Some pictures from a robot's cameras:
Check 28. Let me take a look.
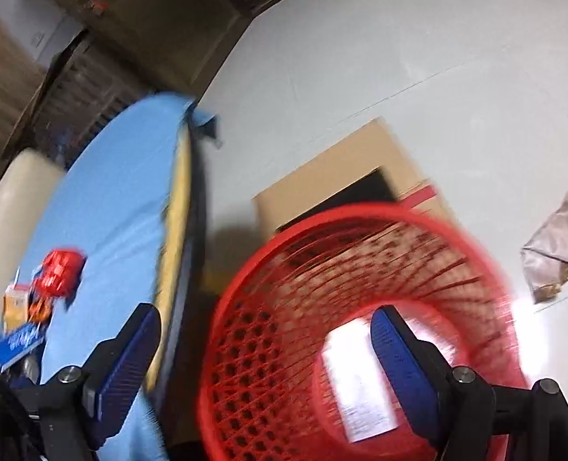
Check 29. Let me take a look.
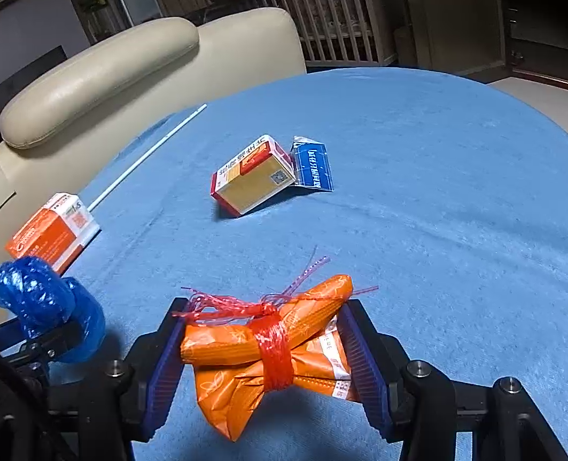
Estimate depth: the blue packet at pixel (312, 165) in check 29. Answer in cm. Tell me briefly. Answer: 37.3 centimeters.
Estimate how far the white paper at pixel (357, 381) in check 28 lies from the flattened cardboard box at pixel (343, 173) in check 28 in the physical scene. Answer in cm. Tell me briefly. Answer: approx 25.5 centimeters
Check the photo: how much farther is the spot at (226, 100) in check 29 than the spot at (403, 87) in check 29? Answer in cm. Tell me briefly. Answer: Just about 18.5 centimeters.
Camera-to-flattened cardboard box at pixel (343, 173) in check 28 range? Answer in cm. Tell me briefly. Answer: Close to 41.7 centimeters.
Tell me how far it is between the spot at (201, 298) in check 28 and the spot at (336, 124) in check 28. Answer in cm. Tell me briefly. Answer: Around 101.7 centimeters, point to point.
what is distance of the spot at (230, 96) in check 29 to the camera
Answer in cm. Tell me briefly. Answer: 72.5 centimeters from the camera.
